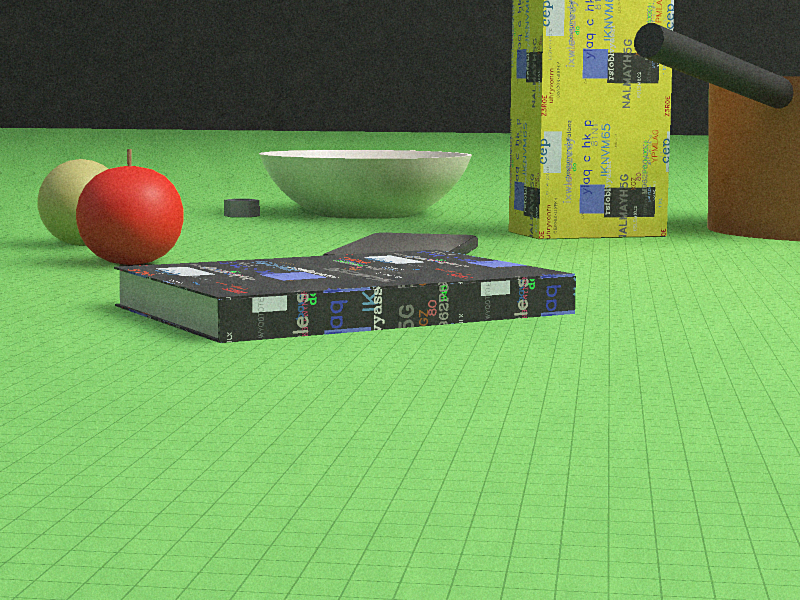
If I'm looking through this camera, how far away is the book near 340,293? In cm, please. Leave out the unit.

64.8

Compare point 316,152 with point 581,45: which one is closer to the camera?

point 581,45

Point 316,152 and point 256,209: distance? In cm, please. Leave out the unit.

11.8

I need to know which is nearer the camera, the nut near 241,208 or point 160,314.

point 160,314

Now determine: point 366,423 or the bowl near 365,180, which is farther from the camera?

bowl near 365,180

Straight-line distance, point 644,142 to the book near 340,293? In cm, please. Leave out the unit.

49.3

